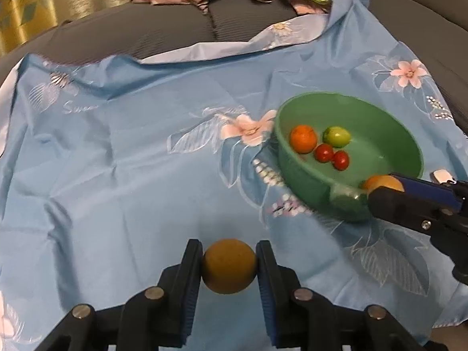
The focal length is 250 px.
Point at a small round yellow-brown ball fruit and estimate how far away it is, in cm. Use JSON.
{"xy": [230, 260], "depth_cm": 10.4}
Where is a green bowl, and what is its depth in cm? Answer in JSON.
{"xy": [381, 147], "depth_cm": 33.0}
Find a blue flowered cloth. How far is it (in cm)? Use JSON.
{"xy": [125, 158], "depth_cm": 31.6}
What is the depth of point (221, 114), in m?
0.368
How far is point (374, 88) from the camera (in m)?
0.537
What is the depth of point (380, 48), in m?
0.565
